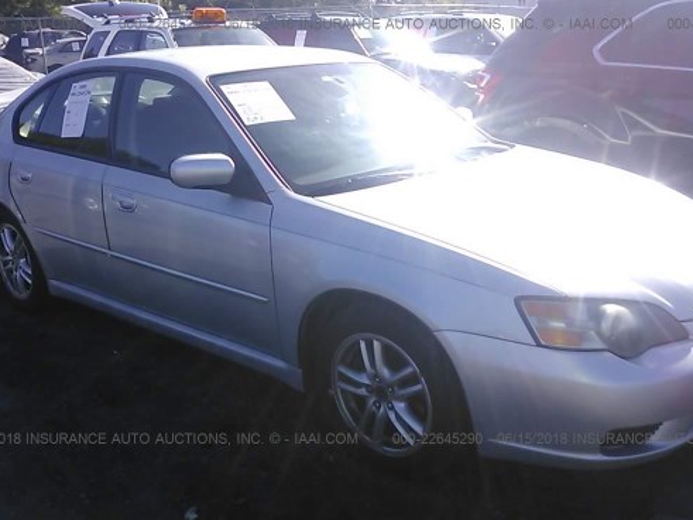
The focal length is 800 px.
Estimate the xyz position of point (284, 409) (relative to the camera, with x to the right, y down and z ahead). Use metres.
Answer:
(-0.30, 0.72, 3.86)

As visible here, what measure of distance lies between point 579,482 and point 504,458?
0.43 metres

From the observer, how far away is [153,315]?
4.20 metres

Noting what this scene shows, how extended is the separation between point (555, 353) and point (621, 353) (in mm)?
238

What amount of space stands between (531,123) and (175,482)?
4151 mm

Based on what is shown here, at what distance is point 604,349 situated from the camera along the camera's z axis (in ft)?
8.99

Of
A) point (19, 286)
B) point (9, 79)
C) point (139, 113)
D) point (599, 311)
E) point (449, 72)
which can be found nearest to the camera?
point (599, 311)

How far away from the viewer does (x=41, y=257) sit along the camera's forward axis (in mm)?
4924

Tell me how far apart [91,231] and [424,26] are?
38.7ft

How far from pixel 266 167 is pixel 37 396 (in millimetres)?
1729

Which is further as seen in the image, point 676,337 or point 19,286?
point 19,286

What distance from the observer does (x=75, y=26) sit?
39221 millimetres

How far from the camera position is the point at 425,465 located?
3.18 meters

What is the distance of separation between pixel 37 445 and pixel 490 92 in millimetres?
4428

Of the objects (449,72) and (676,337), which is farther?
(449,72)

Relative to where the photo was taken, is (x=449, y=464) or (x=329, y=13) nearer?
(x=449, y=464)

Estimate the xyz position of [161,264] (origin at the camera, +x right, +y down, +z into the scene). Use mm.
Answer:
(-906, 25, 3992)

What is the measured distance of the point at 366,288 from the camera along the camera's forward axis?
308cm

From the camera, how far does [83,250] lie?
451cm

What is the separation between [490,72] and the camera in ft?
21.7

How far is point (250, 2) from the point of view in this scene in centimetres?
7241

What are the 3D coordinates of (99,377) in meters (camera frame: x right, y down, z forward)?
(-1.30, 0.62, 4.29)

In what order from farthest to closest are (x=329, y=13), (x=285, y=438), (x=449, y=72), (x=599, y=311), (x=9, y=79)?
(x=329, y=13), (x=449, y=72), (x=9, y=79), (x=285, y=438), (x=599, y=311)
